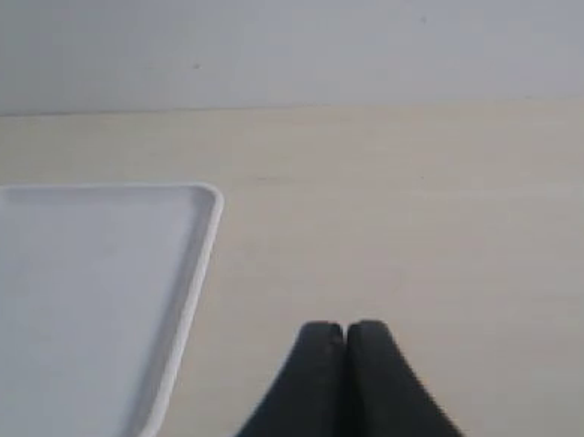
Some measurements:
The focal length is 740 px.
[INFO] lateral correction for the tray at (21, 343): left: 17.6 centimeters
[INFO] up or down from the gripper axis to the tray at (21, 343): down
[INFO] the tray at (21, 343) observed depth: 41.8 centimeters
